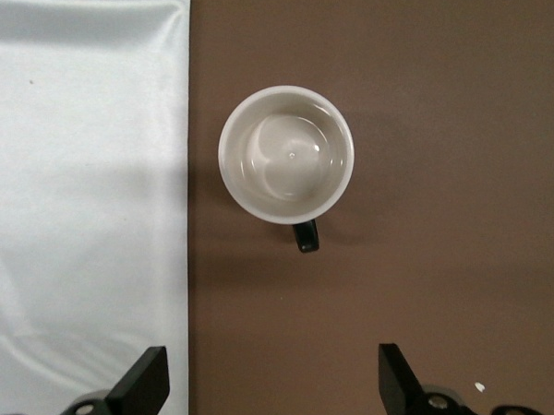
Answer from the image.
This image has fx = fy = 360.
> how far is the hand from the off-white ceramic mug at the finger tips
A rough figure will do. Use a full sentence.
The Euclidean distance from the gripper fingertips to the off-white ceramic mug is 21cm.
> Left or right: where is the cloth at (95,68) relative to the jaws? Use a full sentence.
Aligning the TCP with the cloth requires a shift to the left.
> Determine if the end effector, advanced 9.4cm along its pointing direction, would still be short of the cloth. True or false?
true
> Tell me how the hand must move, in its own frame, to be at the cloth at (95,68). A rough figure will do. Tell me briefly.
Move 18cm left, 18cm up and 19cm forward.
